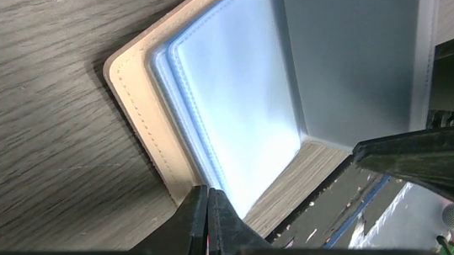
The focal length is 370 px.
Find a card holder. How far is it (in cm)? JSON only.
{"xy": [297, 64], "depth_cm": 16.2}
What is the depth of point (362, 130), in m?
0.159
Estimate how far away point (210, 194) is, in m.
0.132
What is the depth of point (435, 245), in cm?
69.6
